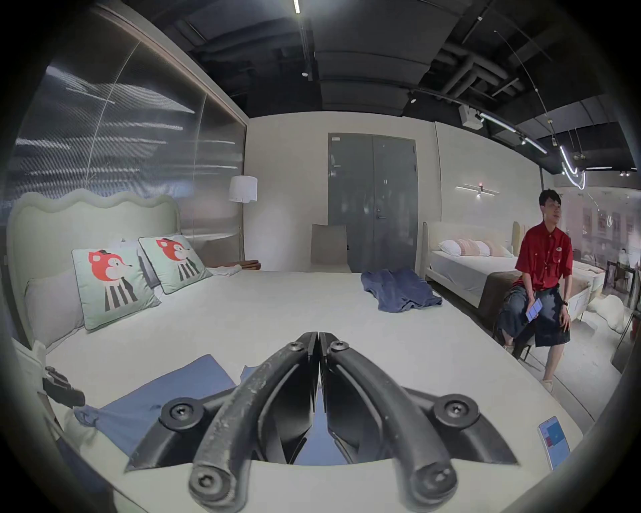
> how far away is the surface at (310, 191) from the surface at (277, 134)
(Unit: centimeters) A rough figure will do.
115
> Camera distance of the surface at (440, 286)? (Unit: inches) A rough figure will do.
88
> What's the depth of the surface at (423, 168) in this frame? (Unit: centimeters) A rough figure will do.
257
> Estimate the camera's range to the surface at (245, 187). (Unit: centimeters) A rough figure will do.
206
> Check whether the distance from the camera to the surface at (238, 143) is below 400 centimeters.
Yes.
